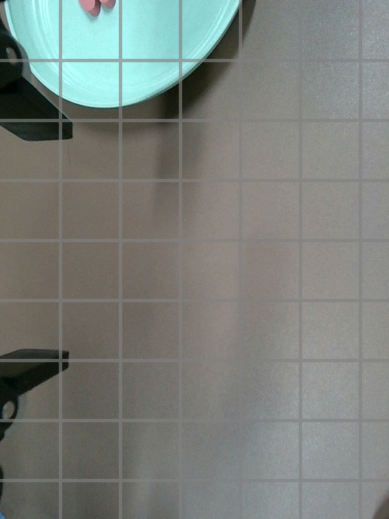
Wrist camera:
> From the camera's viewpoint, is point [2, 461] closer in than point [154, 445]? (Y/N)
N
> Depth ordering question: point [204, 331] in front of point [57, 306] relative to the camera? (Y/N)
Y
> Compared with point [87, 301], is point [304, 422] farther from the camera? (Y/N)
N
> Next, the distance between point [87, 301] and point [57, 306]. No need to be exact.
about 0.03 m
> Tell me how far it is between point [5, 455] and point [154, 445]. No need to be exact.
about 0.18 m
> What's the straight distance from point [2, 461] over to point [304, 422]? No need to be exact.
about 0.31 m
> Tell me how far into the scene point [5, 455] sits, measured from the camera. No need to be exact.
about 0.36 m
